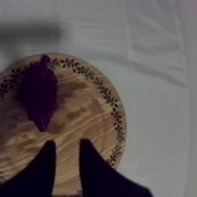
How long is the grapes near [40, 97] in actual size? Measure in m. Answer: 0.113 m
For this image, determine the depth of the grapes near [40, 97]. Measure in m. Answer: 0.328 m
